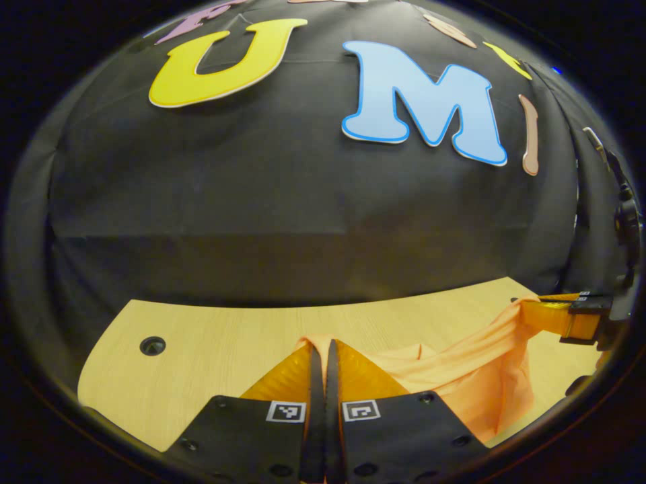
Q: Give me the range from the camera to the table near 208,349. No need to be exact.
A: 11 inches.
Q: Give me the range from the camera to point 249,245. No need to be exact.
A: 14 inches.
Q: Give me the range from the camera to point 176,165. No need to be exact.
A: 11 inches.
Q: Give me the range from the camera to point 457,271. No need to be exact.
A: 18 inches.
Q: Give me the range from the camera to point 203,174. No need to be exact.
A: 12 inches.
Q: Give me the range from the camera to point 387,336. No need to be exact.
A: 13 inches.
